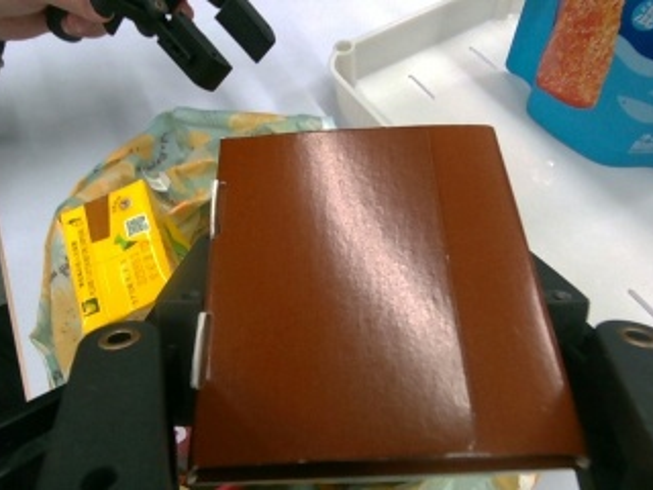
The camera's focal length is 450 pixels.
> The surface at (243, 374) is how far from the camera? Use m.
0.070 meters
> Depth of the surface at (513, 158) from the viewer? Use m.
0.323 meters
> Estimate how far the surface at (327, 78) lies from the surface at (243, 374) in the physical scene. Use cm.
35.9 centimeters
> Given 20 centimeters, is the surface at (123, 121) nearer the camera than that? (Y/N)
N
